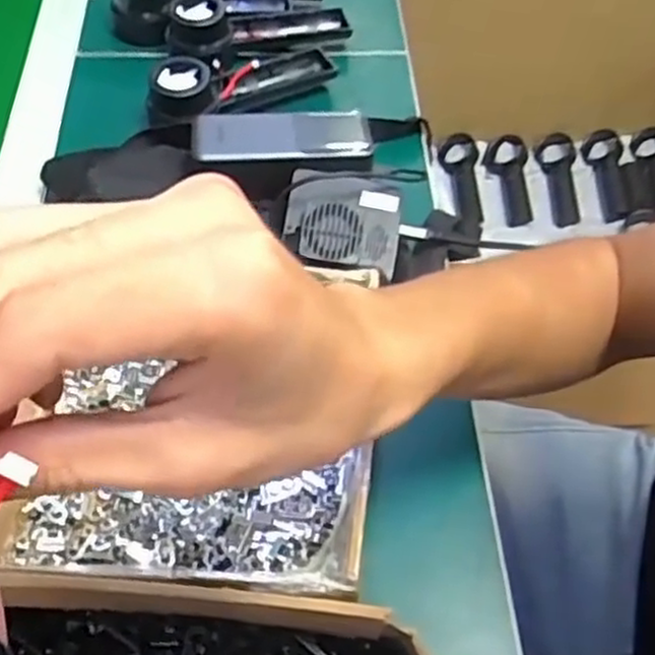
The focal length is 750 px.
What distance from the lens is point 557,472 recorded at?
631 millimetres

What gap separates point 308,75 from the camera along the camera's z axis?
2.143ft

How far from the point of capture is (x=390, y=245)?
50.6 centimetres

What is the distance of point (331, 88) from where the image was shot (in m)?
0.68

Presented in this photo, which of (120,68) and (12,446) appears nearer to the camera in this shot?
(12,446)

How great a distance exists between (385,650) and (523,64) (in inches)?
39.24

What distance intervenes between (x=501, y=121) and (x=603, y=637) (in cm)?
94.7

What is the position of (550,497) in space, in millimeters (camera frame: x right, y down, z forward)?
(184, 139, 613)

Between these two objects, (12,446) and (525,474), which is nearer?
(12,446)

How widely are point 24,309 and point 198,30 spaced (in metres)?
0.57

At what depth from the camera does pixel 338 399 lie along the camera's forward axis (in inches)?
7.65

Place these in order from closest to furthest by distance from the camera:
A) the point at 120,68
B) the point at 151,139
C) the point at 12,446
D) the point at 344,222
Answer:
the point at 12,446
the point at 344,222
the point at 151,139
the point at 120,68

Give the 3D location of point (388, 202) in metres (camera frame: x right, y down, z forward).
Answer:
(0.042, -0.086, 0.515)

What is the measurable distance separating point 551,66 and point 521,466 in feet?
2.55

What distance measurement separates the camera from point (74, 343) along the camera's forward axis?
144 millimetres

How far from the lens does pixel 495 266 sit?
1.090 ft

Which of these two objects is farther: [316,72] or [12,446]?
[316,72]

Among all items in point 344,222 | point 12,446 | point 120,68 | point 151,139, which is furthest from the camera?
point 120,68

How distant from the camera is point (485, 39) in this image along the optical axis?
107.5cm

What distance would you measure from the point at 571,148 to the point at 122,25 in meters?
0.73

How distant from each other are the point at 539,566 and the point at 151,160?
0.45 m

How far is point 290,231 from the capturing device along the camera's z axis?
0.51 meters

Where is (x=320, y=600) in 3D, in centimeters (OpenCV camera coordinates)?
(-0.3, 12.5, 34.4)
